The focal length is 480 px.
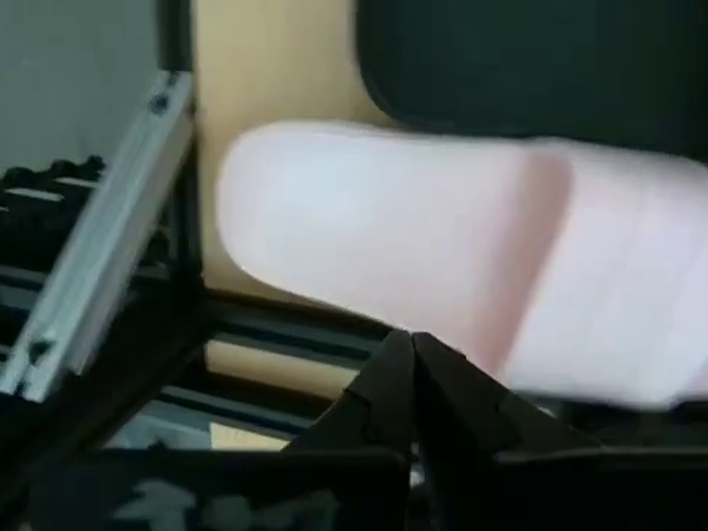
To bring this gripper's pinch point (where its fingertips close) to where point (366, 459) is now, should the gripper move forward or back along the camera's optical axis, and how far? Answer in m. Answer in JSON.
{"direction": "back", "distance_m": 0.075}

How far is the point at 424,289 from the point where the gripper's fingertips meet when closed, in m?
0.099

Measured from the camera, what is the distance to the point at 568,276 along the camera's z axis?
170 mm

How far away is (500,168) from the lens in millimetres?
183

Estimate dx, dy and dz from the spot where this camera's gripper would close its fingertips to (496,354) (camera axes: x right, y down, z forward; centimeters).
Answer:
(4.5, 1.7, 8.2)

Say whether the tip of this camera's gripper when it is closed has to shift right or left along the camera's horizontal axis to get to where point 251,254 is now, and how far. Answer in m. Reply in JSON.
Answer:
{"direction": "left", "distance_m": 0.060}

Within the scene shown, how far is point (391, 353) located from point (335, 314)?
5.78 inches

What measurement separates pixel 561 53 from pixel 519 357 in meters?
0.115

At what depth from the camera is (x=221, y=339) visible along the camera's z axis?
0.818 feet

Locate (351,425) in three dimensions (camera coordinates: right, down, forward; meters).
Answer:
(0.000, 0.021, 0.063)

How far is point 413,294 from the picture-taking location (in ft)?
0.680

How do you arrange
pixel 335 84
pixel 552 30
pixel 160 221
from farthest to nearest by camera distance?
pixel 160 221, pixel 335 84, pixel 552 30

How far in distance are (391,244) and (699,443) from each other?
144 millimetres

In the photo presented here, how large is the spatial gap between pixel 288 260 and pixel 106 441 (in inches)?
4.02

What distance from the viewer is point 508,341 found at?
0.186 metres

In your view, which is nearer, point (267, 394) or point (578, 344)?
point (578, 344)

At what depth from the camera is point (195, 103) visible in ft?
0.741

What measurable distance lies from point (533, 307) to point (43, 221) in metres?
0.260

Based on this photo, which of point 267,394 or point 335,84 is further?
point 267,394

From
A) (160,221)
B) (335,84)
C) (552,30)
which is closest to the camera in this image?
(552,30)

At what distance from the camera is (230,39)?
211 mm

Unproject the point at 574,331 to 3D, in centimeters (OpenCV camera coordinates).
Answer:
(8.1, 2.4, 17.4)

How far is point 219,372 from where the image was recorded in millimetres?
264

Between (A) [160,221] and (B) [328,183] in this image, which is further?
(A) [160,221]

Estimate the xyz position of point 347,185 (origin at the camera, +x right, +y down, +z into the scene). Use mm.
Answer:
(-3, -34, 202)

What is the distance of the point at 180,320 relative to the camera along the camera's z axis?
23.5 cm

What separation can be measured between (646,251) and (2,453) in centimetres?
22.5
